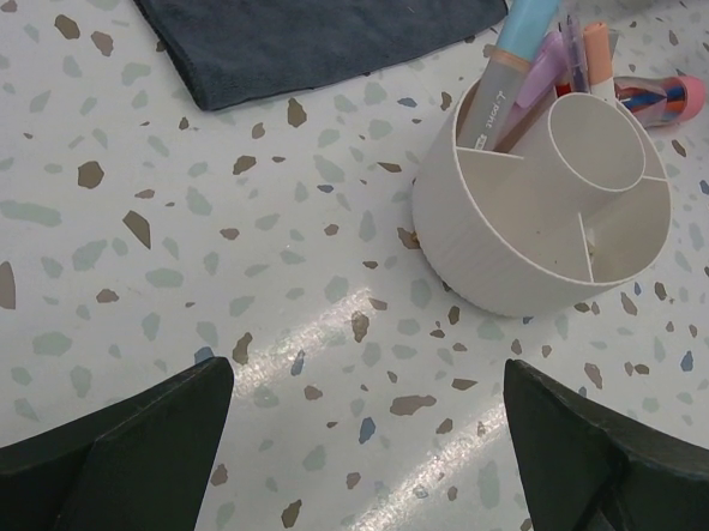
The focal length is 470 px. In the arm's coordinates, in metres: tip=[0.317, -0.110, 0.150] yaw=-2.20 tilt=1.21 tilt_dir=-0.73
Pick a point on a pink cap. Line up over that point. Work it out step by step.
Pink cap: at (694, 86)
Going straight down, the gripper lands at: (312, 412)
Gap right in the picture ≈ 0.324 m
Gap up in the picture ≈ 0.293 m
Picture right, in the arm's axes = (cos(yaw), sin(yaw)) = (cos(-2.20), sin(-2.20)) = (-0.589, -0.808)
Picture up, in the arm's axes = (-sin(yaw), cos(yaw)) = (0.808, -0.589)
Move = gap right · picture right + gap up · picture up = 0.324 · (-0.589, -0.808) + 0.293 · (0.808, -0.589) = (0.046, -0.434) m
Goal = tip + move = (0.317, -0.110) + (0.046, -0.434) = (0.363, -0.544) m
Distance to move = √(0.046² + (-0.434)²) = 0.436 m
Lined up to begin with (within 0.02 m)? 0.436 ≥ 0.02, so no
